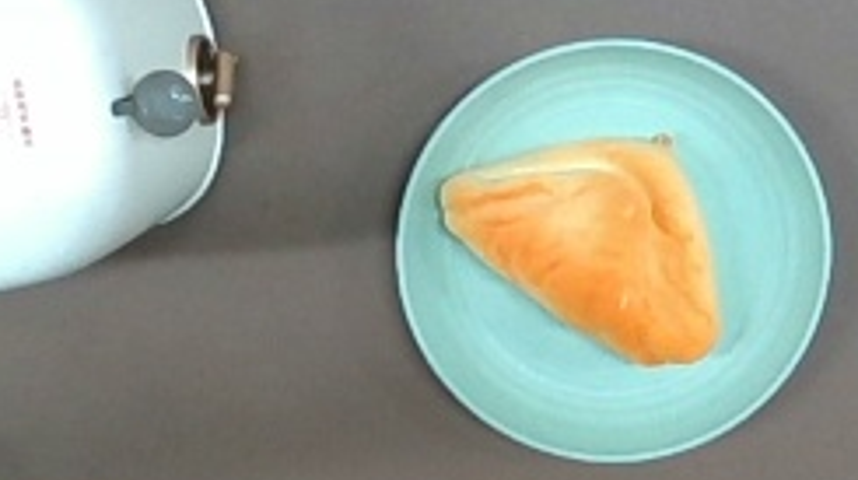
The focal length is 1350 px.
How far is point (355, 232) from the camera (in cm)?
64.0
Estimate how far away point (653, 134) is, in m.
0.62
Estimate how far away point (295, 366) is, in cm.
65.6
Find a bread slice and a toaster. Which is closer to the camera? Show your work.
Bread slice: at (590, 225), depth ≈ 59.0 cm
Toaster: at (54, 127), depth ≈ 47.0 cm
Compare the depths: 47.0 < 59.0
Answer: toaster
